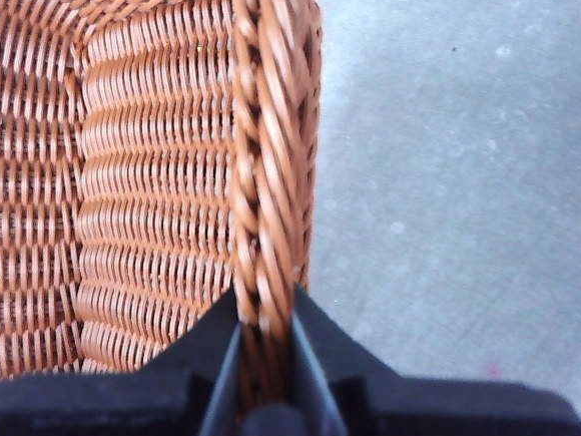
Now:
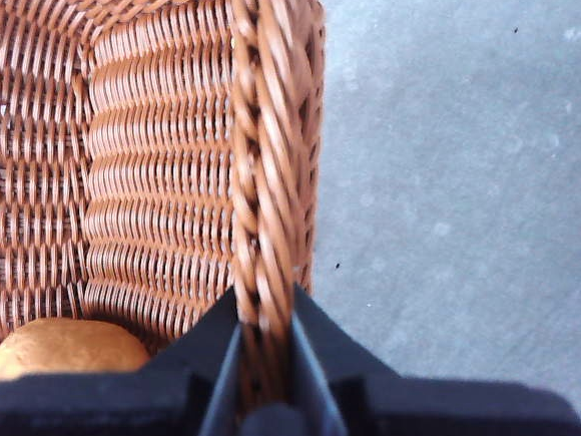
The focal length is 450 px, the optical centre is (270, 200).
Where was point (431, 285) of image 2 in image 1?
[390, 279]
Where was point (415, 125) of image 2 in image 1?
[370, 136]
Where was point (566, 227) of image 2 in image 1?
[505, 220]
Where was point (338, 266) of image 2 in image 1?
hidden
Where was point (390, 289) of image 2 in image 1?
[354, 285]
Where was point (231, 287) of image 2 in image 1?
moved
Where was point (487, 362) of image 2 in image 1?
[443, 345]
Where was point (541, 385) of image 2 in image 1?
[492, 363]
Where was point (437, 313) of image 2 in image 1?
[397, 304]
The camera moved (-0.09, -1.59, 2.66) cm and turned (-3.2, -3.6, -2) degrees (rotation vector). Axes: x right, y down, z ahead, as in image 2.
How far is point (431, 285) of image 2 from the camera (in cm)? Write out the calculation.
Match in image 1: (390, 279)
Lens distortion: small
With the camera's turn undone = (390, 279) rotated by (3.2, 3.6, 2) degrees = (417, 259)
Disparity in y = 259 − 285 = -26 px
Pixels from centre = 259 − 200 = 59 px
Depth = (focal length × move down − pixels from centre × move ahead) / disparity = (450 × (-1.59) − 59 × 2.66) / (-26) = (-715.5 − 156.94) / (-26) = -872.44 / (-26) = 33.6 cm
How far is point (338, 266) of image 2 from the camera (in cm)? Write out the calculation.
Match in image 1: hidden, so can't triangulate
Depth by eye ≈ 37.1 cm
